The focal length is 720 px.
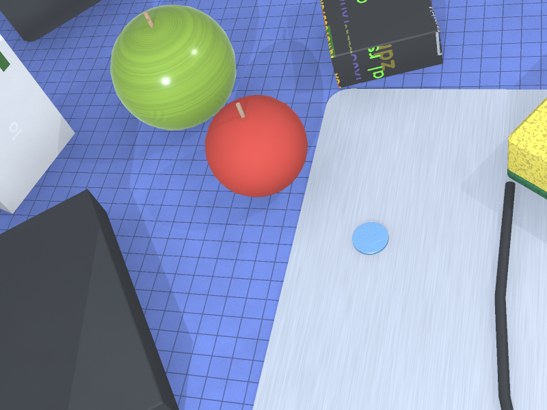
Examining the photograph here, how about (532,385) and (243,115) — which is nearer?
(532,385)

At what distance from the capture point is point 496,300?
35.9 cm

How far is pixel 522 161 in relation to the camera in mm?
379

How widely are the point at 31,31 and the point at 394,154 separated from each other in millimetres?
318

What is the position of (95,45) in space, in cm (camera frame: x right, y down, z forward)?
(-13.9, -12.5, 56.1)

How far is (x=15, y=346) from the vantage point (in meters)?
0.390

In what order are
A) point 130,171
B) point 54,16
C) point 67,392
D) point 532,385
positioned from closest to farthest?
1. point 532,385
2. point 67,392
3. point 130,171
4. point 54,16

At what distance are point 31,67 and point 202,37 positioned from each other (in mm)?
197

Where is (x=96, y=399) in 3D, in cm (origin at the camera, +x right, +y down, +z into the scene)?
(-8.9, 9.8, 36.1)

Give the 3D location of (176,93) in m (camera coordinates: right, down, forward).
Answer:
(-0.059, -0.068, 0.434)

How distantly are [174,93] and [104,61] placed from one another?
0.460ft

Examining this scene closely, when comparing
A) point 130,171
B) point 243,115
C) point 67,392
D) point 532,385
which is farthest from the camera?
point 130,171

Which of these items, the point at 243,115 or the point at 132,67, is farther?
the point at 132,67

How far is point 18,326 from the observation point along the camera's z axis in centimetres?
39.7

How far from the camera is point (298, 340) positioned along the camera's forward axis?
379mm

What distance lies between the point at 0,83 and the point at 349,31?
22.1cm

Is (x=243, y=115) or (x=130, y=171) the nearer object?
(x=243, y=115)

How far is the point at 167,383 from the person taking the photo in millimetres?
382

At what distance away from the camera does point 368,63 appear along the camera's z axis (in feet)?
1.495

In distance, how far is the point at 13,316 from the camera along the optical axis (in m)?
0.402

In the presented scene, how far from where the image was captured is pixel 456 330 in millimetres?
361

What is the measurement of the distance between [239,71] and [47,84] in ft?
0.511

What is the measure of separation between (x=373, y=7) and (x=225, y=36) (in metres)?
0.097
